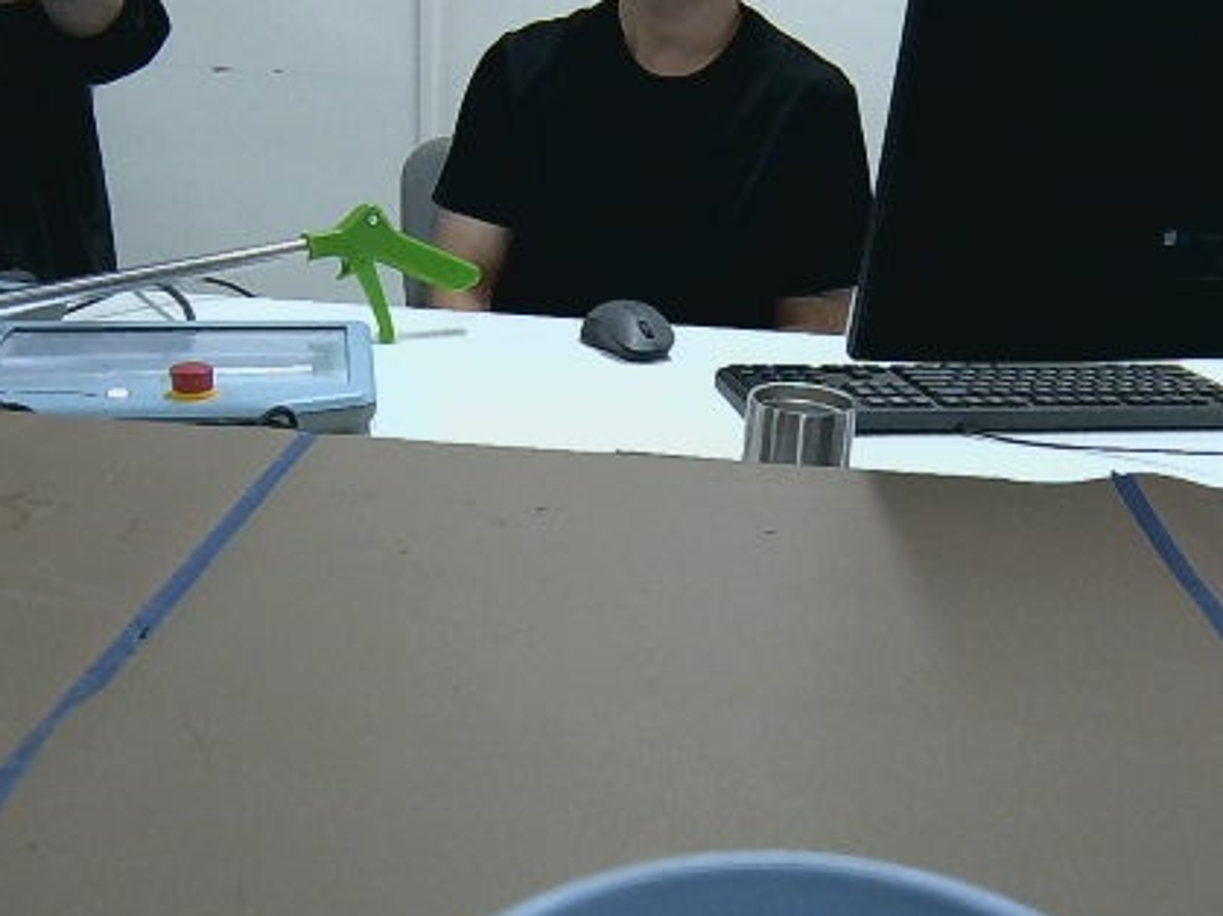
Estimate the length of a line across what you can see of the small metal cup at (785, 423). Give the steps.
Physical size: about 5.6 cm
Edge pixels: (744, 421), (852, 427)
Apparent size = sqrt((852 - 744)^2 + (427 - 421)^2) = 108 px
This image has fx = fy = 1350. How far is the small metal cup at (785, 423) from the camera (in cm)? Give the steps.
Distance = focal length * physical size / apparent size = 1350 * 5.6 / 108 = 70.0 cm
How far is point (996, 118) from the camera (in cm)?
67.9
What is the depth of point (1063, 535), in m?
0.61
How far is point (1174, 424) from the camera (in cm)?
112.2
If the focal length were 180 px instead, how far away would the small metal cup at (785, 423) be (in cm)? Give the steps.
Distance = focal length * physical size / apparent size = 180 * 5.6 / 108 = 9.3 cm
